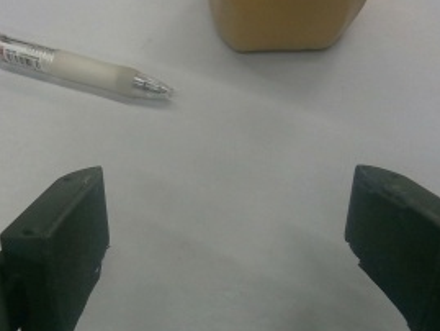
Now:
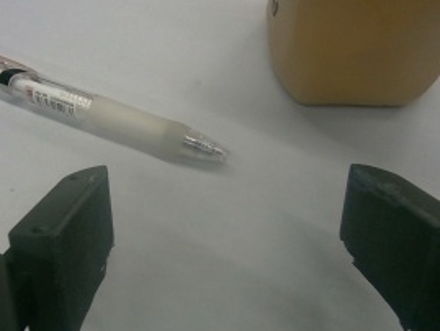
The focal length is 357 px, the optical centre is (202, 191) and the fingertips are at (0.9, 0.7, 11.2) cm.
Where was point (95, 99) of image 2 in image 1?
[57, 53]
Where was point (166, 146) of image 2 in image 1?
[119, 89]
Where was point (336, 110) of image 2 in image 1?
[268, 56]
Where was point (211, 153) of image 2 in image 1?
[158, 91]
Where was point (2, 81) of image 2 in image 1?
out of view
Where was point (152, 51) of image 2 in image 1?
[109, 17]
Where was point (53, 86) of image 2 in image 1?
[20, 45]
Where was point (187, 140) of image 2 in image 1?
[136, 81]
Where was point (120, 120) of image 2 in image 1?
[79, 69]
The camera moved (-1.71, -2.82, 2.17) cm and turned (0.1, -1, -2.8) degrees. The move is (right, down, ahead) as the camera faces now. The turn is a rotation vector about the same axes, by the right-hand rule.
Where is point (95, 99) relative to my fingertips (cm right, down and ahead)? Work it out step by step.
Match in image 1: (57, 53)
Lens distortion: small
Corrected for the turn = (57, 53) rotated by (-0.1, 1, 2.8) degrees = (71, 48)
Parallax in y = 48 - 99 = -51 px
Pixels from centre = 48 - 191 = -143 px
Depth = (focal length × move down - pixels from centre × move ahead) / parallax = (357 × (-2.82) - (-143) × 2.17) / (-51) = (-1006.74 - (-310.31)) / (-51) = -696.43 / (-51) = 13.7 cm
Right of the camera = (x - centre x) × depth / focal length = (95 - 202) × 13.7 / 357 = -4.1 cm
Down from the camera = (y - centre y) × depth / focal length = (99 - 191) × 13.7 / 357 = -3.5 cm
Offset = (right, down, depth) - fingertips = (-4.1, -3.5, 13.7) - (0.9, 0.7, 11.2) = (-5.0, -4.2, 2.5) cm
Would the fingertips close on that exact spot? no
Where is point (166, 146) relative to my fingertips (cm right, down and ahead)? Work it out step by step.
Match in image 1: (119, 89)
Lens distortion: small
Corrected for the turn = (119, 89) rotated by (-0.1, 1, 2.8) degrees = (131, 86)
Parallax in y = 86 - 146 = -60 px
Pixels from centre = 86 - 191 = -105 px
Depth = (focal length × move down - pixels from centre × move ahead) / parallax = (357 × (-2.82) - (-105) × 2.17) / (-60) = (-1006.74 - (-227.85)) / (-60) = -778.89 / (-60) = 13.0 cm
Right of the camera = (x - centre x) × depth / focal length = (166 - 202) × 13.0 / 357 = -1.3 cm
Down from the camera = (y - centre y) × depth / focal length = (146 - 191) × 13.0 / 357 = -1.6 cm
Offset = (right, down, depth) - fingertips = (-1.3, -1.6, 13.0) - (0.9, 0.7, 11.2) = (-2.2, -2.3, 1.8) cm
Would the fingertips close on that exact spot? no
